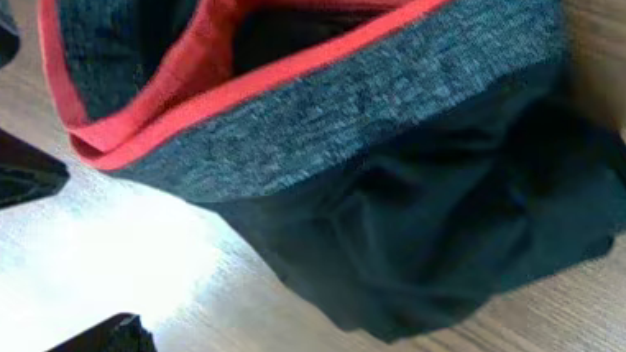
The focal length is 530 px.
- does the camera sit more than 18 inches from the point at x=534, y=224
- No
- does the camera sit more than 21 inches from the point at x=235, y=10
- No
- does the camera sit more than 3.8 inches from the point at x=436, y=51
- Yes
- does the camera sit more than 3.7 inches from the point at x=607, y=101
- Yes
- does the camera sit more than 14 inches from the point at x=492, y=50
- No
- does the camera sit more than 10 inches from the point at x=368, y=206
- No
